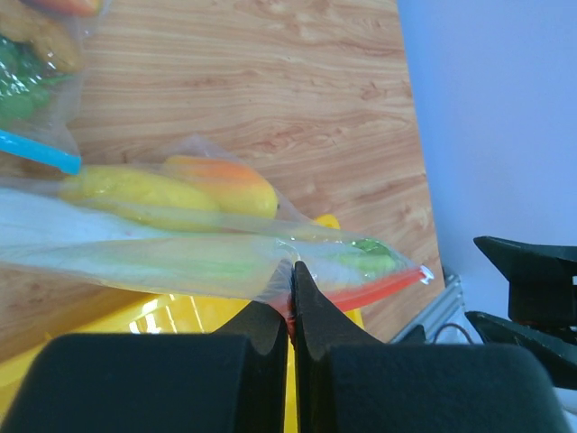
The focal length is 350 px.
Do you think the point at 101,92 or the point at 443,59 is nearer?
the point at 101,92

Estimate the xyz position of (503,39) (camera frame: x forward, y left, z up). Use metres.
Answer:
(0.633, -0.381, 0.328)

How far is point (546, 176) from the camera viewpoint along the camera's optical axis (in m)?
0.65

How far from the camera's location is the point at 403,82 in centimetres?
69.4

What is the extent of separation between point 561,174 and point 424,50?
1.180 feet

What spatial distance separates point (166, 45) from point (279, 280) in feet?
1.12

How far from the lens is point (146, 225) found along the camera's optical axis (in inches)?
9.82

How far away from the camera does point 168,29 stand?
1.190 ft

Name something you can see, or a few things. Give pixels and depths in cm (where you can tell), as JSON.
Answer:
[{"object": "long pale-green stalk", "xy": [199, 265]}, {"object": "orange fruit", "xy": [226, 180], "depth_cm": 29.7}, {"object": "smooth yellow fruit", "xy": [136, 185], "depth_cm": 26.7}]

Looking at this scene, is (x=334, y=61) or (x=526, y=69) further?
(x=526, y=69)

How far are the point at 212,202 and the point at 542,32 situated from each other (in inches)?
25.86

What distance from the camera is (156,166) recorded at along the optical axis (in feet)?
1.04

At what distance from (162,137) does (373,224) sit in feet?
1.23

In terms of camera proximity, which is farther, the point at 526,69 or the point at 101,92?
the point at 526,69

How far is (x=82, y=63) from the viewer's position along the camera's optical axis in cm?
28.0

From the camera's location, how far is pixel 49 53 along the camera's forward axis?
25.1 centimetres

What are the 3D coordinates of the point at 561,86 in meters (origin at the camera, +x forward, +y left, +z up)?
(0.597, -0.458, 0.228)

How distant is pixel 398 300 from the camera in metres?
0.64
